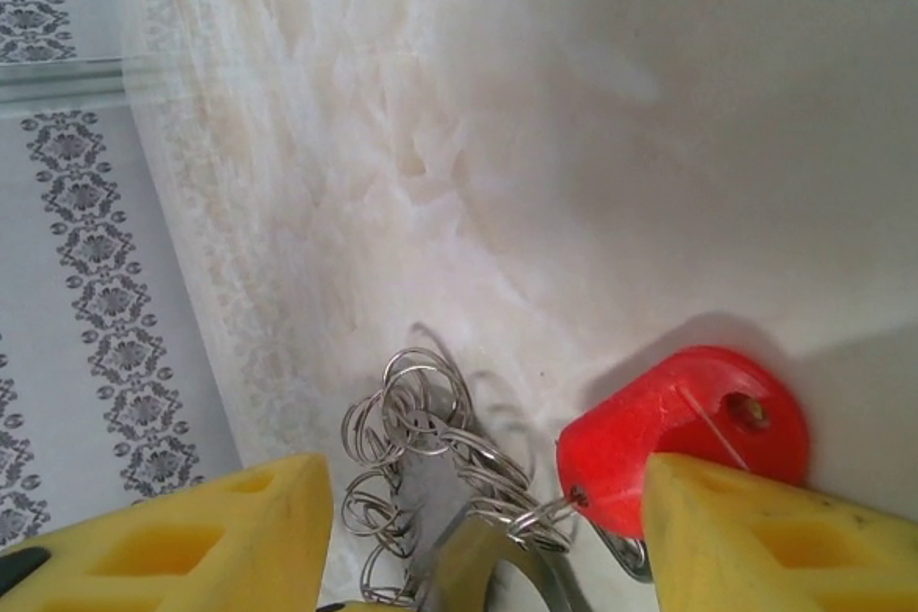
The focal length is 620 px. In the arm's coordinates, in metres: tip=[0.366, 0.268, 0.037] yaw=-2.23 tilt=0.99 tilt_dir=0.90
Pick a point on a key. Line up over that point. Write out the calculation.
Key: pixel (680, 432)
Going straight down, the gripper lands at: (582, 436)
Offset right in the image ~ 0.016 m
Offset up in the image ~ 0.011 m
Image right, in the arm's axes = (cos(yaw), sin(yaw)) = (cos(-2.23), sin(-2.23)) = (-0.612, -0.790)
Image up, in the arm's axes = (-sin(yaw), cos(yaw)) = (0.790, -0.612)
Move = offset right * image right + offset up * image up = 0.016 * (-0.612, -0.790) + 0.011 * (0.790, -0.612) = (-0.001, -0.019) m
New position = tip + move = (0.366, 0.268) + (-0.001, -0.019) = (0.365, 0.249) m
Distance to move = sqrt((-0.001)**2 + (-0.019)**2) = 0.019 m
Lined up before moving (within 0.02 m)? 0.019 < 0.02, so yes
